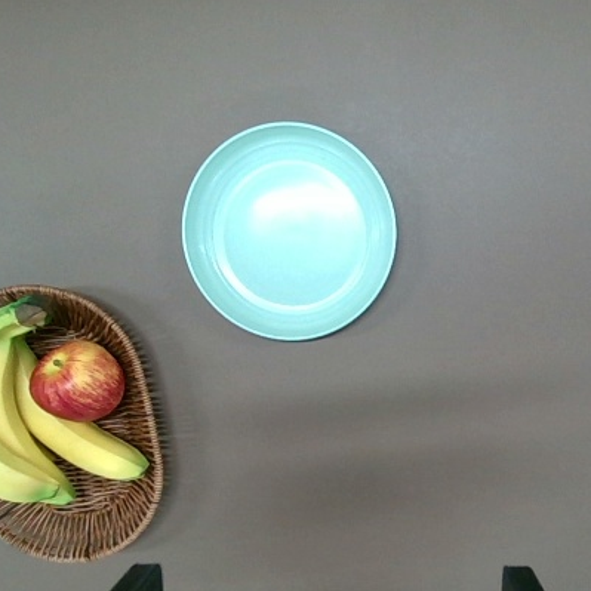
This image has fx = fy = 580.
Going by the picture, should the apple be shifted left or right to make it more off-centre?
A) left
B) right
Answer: A)
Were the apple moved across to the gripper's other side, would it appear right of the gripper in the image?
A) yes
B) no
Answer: A)
